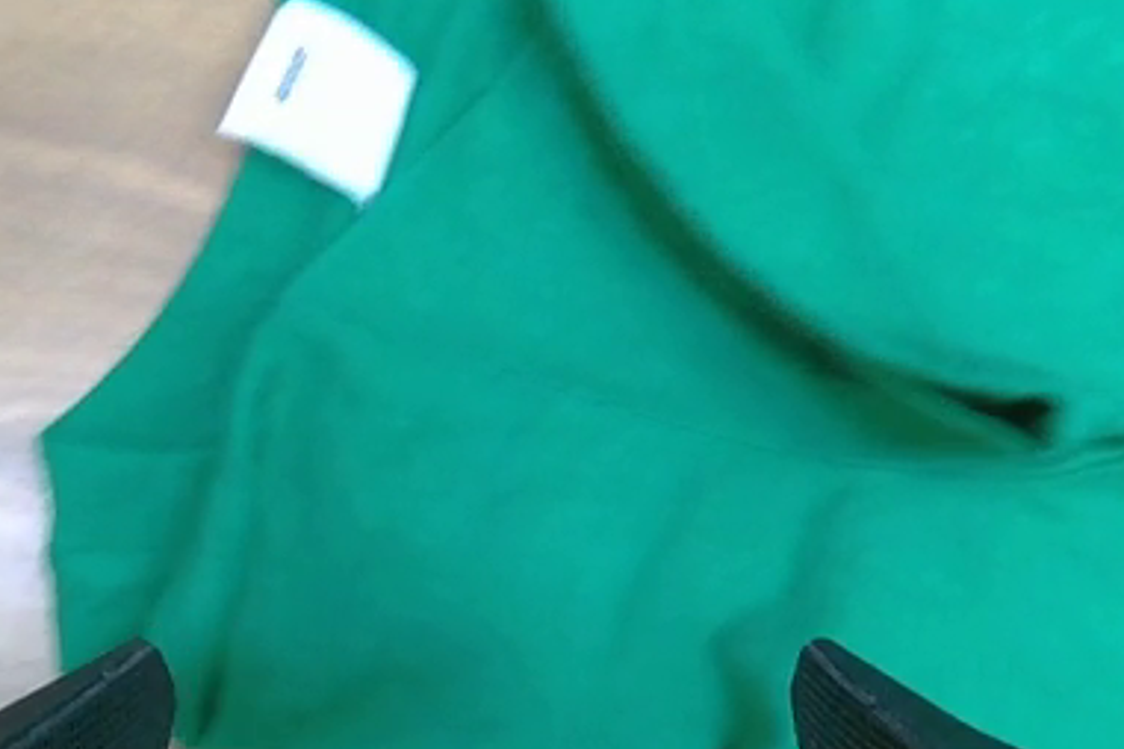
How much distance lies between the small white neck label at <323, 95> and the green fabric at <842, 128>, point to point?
11.7cm
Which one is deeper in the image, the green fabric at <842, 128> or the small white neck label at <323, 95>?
the green fabric
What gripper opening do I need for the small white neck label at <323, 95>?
3.1cm
